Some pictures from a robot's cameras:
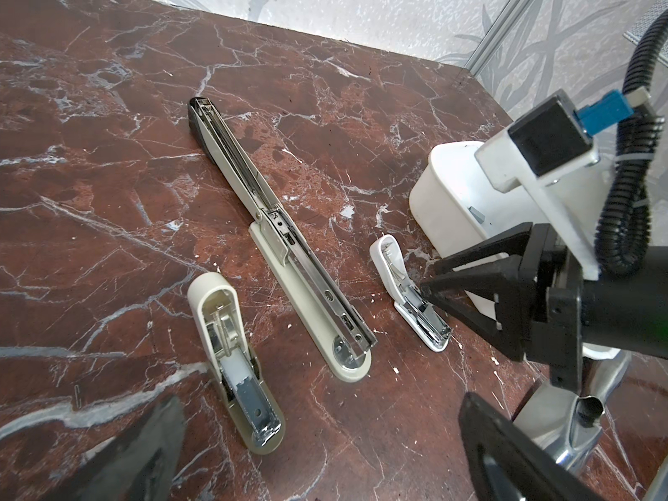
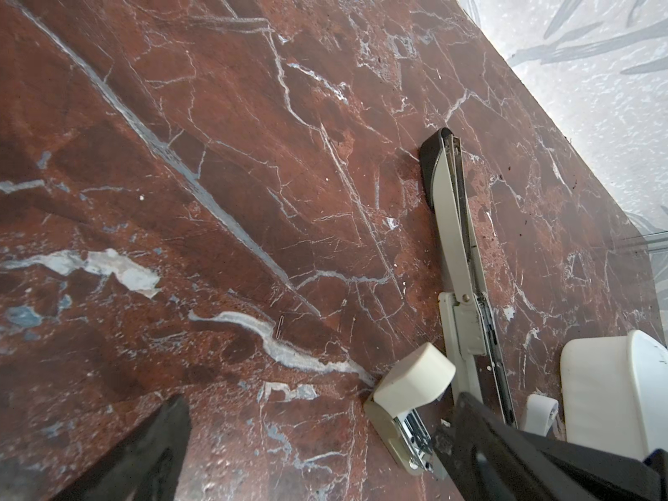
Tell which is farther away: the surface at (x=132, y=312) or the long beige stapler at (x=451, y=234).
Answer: The long beige stapler at (x=451, y=234)
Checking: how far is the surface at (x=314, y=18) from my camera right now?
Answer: 9.2 inches
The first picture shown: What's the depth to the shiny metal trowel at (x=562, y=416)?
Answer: 10.2 inches
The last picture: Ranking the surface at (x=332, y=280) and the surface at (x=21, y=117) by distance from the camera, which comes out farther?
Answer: The surface at (x=332, y=280)
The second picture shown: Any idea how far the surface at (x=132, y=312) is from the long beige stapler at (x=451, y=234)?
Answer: 9.1 inches
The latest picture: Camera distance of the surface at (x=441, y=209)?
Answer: 9.9 inches
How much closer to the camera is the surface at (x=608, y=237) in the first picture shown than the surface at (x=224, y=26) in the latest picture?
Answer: 1.6 inches
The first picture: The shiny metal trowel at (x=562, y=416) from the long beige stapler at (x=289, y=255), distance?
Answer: 10.8 inches
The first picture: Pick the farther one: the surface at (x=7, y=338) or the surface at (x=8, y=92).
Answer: The surface at (x=8, y=92)
